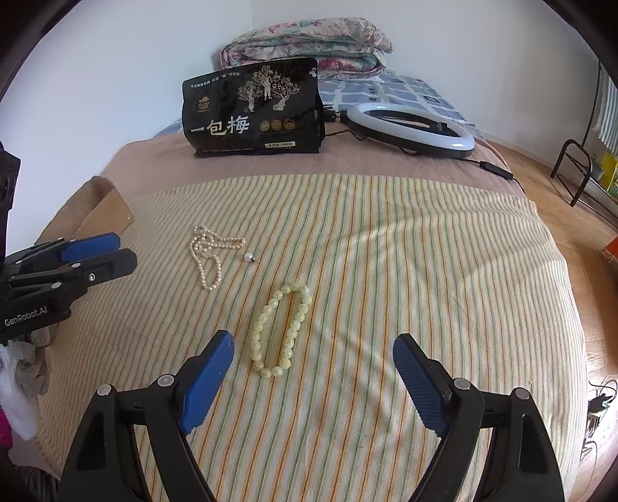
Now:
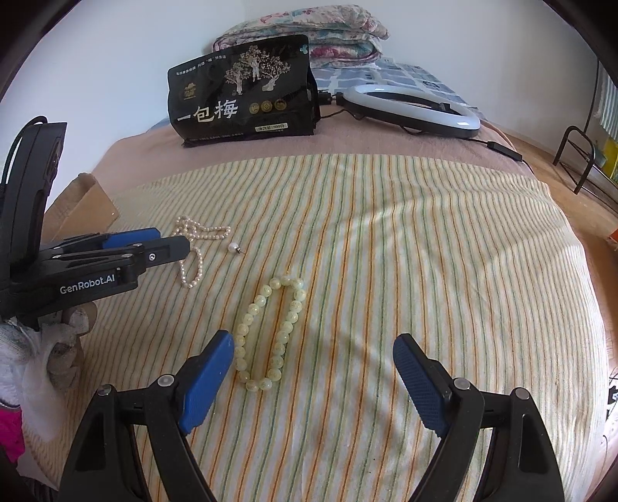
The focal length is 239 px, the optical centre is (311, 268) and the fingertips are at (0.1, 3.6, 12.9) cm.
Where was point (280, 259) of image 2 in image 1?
[289, 268]
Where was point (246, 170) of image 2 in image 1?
[257, 185]
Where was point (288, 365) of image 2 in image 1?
[296, 356]
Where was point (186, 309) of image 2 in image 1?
[206, 309]
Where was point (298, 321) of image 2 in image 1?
[304, 321]
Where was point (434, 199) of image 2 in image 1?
[424, 219]
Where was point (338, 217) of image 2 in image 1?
[340, 234]
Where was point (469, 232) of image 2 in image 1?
[453, 249]
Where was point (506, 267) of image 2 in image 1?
[484, 280]
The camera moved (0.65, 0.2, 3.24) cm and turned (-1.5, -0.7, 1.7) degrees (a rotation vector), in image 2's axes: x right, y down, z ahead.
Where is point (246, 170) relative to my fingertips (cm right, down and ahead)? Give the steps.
Same point in image 1: (257, 185)
Lens distortion: too large to triangulate
Estimated depth ≈ 24.6 cm
Right of the camera ≈ -7.3 cm
Down from the camera ≈ -11.2 cm
Offset = (right, down, depth) - fingertips = (-7.3, -11.2, 24.6) - (0.1, 3.6, 12.9) = (-7.4, -14.8, 11.7) cm
Between the fingers? no
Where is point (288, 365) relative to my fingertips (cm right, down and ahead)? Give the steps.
Same point in image 1: (296, 356)
Lens distortion: small
Without the rotation = (296, 356) rotated by (1.5, 0.7, -1.7) degrees = (302, 349)
Parallax in y = 349 - 365 = -16 px
Pixels from centre = 349 - 268 = 81 px
Depth = (focal length * move down - pixels from centre * move ahead) / parallax = (239 * 0.2 - 81 * 3.24) / (-16) = (47.8 - 262.44) / (-16) = -214.64 / (-16) = 13.4 cm
Right of the camera ≈ -1.4 cm
Down from the camera ≈ 5.8 cm
Offset = (right, down, depth) - fingertips = (-1.4, 5.8, 13.4) - (0.1, 3.6, 12.9) = (-1.5, 2.2, 0.5) cm
Between the fingers? no
